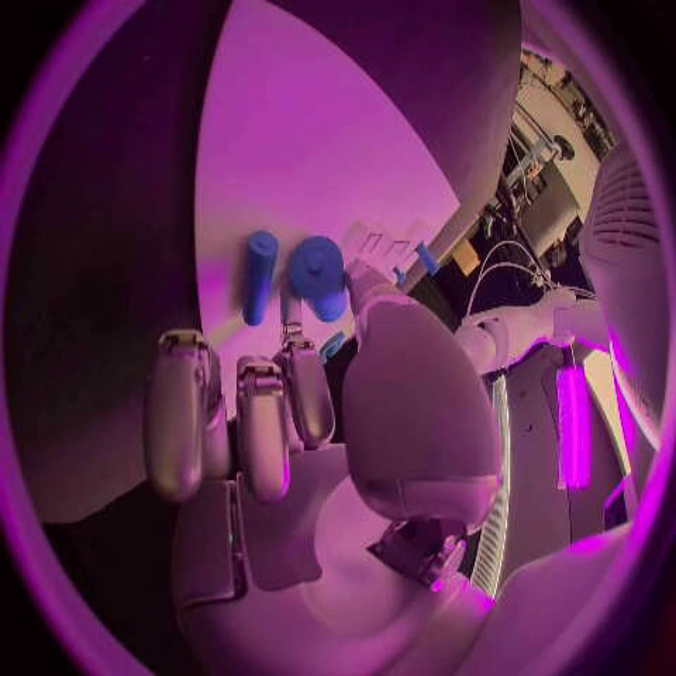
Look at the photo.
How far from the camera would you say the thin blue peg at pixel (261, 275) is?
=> approximately 0.082 meters
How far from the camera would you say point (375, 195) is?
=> approximately 0.116 meters
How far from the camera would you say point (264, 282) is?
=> approximately 0.086 meters
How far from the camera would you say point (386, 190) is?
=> approximately 0.119 meters
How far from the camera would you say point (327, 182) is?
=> approximately 0.085 meters
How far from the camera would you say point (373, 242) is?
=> approximately 0.140 meters
